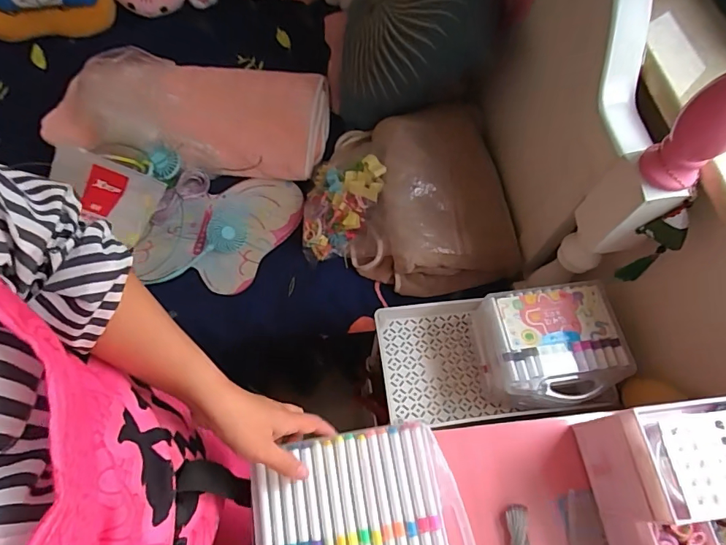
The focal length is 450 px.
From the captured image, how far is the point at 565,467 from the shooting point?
52.3cm

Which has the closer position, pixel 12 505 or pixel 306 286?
pixel 12 505

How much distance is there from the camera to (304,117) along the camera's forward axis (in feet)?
3.293

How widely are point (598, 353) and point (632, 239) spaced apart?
0.165m

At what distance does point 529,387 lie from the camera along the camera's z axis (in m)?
0.623

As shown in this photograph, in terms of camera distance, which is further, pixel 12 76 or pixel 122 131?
pixel 12 76

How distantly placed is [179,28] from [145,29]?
8.3cm

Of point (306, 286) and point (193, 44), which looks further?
point (193, 44)

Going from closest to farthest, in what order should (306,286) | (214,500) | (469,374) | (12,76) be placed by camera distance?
(214,500)
(469,374)
(306,286)
(12,76)

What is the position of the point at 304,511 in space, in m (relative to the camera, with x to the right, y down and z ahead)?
(-0.058, 0.240, 0.455)

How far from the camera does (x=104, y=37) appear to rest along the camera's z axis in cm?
116.2

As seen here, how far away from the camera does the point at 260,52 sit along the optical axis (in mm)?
1176

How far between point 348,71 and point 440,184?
38.8 centimetres

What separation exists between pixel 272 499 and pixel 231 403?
0.121 m

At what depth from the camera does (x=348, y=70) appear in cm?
102.9

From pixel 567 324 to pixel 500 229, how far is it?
0.824 ft

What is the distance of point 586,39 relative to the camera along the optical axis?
682 mm

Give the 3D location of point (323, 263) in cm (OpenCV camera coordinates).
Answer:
(-7.8, -1.8, 88.9)

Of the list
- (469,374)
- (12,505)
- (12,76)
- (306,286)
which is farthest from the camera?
(12,76)

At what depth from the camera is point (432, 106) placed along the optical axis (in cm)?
95.7

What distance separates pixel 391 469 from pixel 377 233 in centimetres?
50.6

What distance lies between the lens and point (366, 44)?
94.0cm

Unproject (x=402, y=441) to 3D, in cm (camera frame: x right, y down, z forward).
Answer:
(4.2, 18.0, 48.2)
